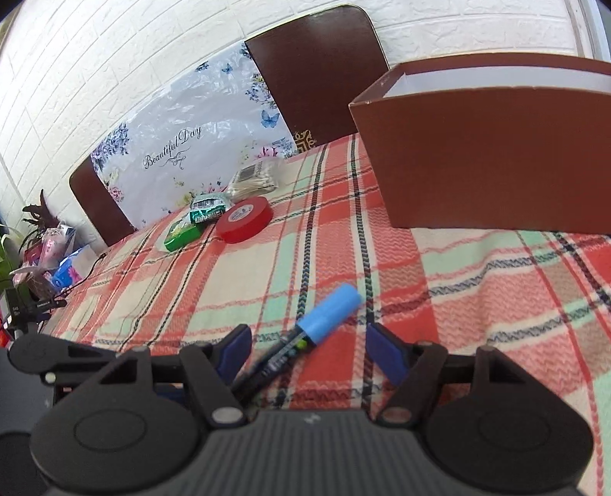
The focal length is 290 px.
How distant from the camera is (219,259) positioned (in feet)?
0.98

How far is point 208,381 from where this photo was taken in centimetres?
6.7

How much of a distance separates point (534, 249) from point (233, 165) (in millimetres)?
503

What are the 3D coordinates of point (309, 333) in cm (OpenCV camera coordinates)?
(0.2, 4.5, 14.8)

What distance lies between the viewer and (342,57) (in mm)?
391

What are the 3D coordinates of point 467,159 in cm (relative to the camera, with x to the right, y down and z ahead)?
(9.7, -5.5, 14.7)

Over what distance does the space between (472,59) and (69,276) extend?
87.0cm

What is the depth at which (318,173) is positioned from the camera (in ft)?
1.22

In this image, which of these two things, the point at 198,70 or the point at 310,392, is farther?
the point at 198,70

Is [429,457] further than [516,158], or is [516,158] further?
[516,158]

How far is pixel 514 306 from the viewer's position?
0.12 meters

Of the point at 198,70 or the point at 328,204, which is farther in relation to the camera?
the point at 198,70

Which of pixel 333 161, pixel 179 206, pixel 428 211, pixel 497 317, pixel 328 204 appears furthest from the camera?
pixel 179 206

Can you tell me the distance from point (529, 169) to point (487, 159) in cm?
2.8

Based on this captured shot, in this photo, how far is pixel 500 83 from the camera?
0.21m

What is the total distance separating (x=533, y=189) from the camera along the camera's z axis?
13.3 cm

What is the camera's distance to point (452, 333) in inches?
5.03

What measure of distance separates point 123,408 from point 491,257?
7.52 inches

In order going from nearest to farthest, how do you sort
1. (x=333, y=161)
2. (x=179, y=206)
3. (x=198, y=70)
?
(x=333, y=161), (x=198, y=70), (x=179, y=206)

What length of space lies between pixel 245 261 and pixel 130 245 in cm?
41.8

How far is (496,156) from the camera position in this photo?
0.14 meters

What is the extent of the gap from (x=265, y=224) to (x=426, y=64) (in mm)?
259

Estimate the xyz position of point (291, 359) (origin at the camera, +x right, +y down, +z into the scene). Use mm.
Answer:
(-8, 64, 157)
